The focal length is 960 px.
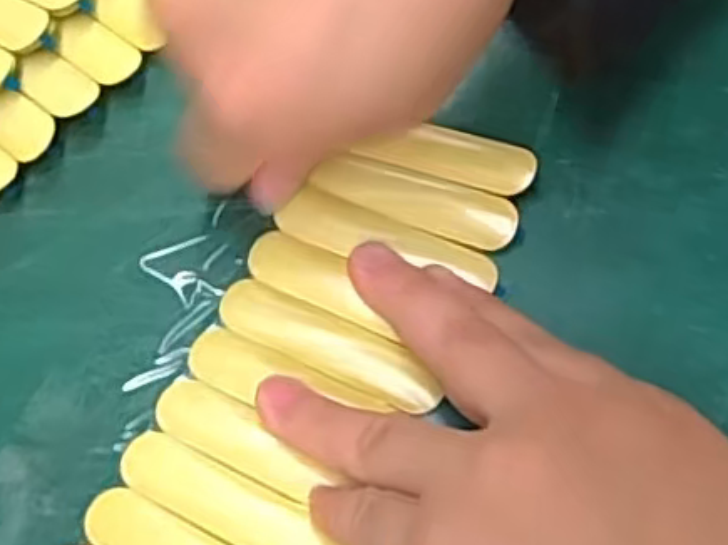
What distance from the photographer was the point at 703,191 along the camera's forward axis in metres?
0.258

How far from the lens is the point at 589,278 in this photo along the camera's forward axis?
0.252 metres

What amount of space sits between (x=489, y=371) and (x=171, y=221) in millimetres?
104

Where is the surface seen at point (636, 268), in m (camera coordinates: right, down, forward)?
(0.073, -0.001, 0.252)

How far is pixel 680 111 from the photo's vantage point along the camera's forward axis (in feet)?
0.880

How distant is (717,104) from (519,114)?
0.058 metres

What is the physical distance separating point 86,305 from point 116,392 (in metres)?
0.025

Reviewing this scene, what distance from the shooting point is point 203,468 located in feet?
0.786

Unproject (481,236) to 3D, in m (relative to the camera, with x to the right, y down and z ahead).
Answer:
(0.032, -0.010, 0.255)

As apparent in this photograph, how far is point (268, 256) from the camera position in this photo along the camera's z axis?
0.259 metres

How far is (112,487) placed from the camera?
0.241 meters

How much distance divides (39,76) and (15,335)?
7.2 cm

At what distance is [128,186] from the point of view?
0.885 ft

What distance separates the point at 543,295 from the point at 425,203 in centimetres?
4.0

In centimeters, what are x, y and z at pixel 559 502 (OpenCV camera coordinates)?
(3.4, 4.0, 16.3)

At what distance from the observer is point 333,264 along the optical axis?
25.7cm

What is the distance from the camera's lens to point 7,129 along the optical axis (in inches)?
10.60

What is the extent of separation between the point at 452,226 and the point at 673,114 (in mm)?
73

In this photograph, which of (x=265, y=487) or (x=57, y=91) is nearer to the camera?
(x=265, y=487)
